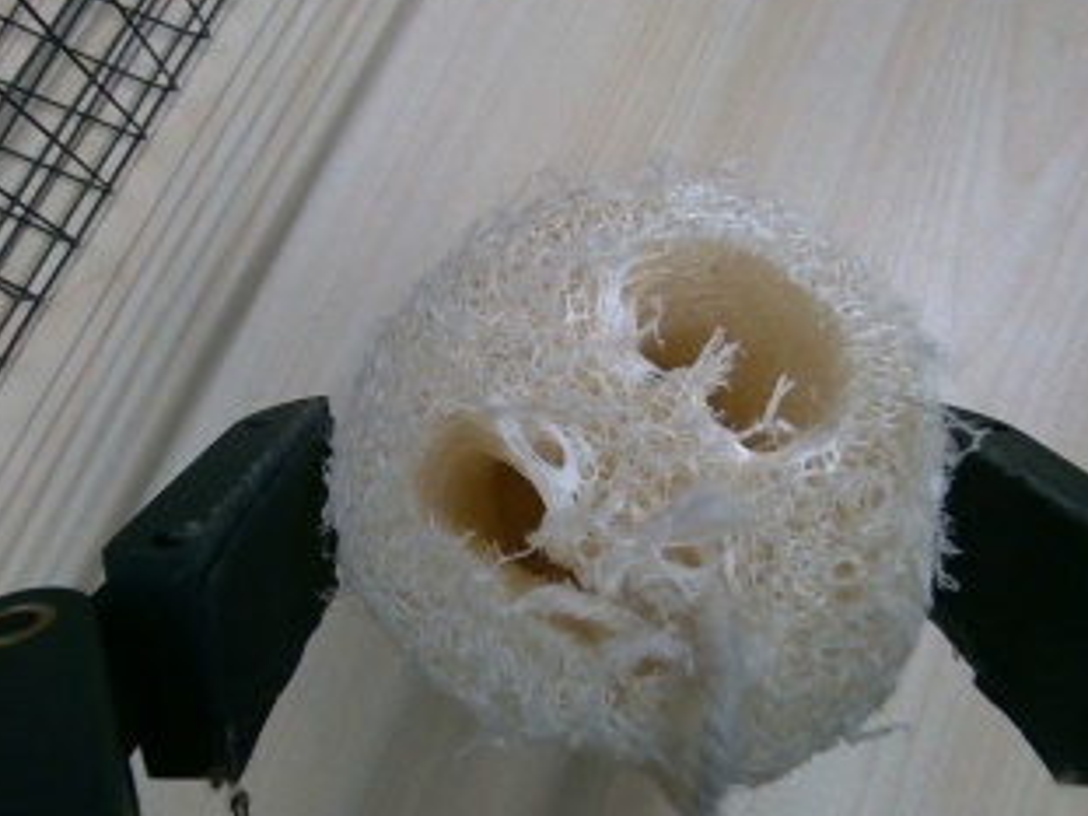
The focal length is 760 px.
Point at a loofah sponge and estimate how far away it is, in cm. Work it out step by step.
Position in the image: (641, 464)
Opposite edges: (421, 284), (894, 685)
Apparent size = √((894 - 421)² + (685 - 284)²) = 620 px
Physical size ≈ 5.9 cm
Depth = focal length × physical size / apparent size = 760 × 5.9 / 620 = 7.2 cm
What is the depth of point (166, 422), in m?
0.151
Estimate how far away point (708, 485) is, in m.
0.070
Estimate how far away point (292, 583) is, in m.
0.082
